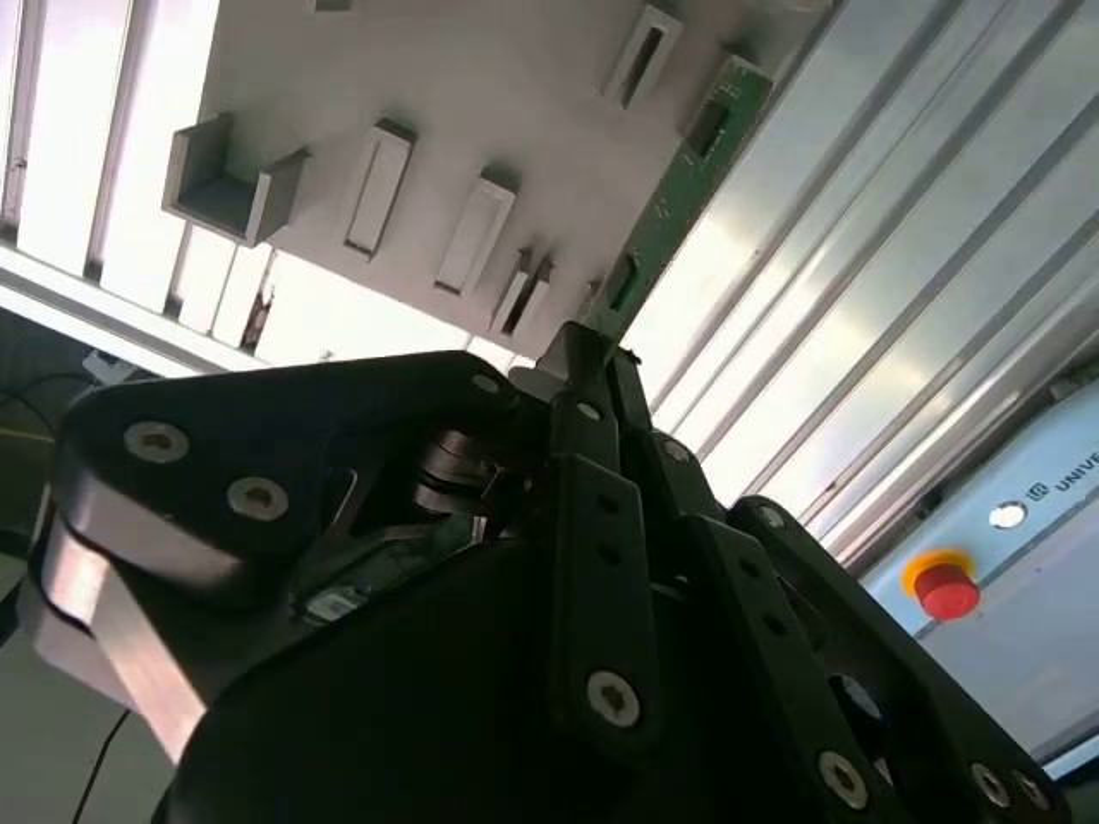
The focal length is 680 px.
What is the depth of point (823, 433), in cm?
36.3
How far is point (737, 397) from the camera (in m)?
0.354
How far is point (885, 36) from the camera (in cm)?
26.5
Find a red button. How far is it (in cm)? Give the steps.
Pixel: (948, 596)
Opposite edges: (934, 565), (959, 616)
Size in the image = sqrt((959 - 934)^2 + (616 - 565)^2) = 57 px
Actual size ≈ 2.9 cm
Distance from the camera = focal length * actual size / size in the image = 680 * 2.9 / 57 = 34.6 cm
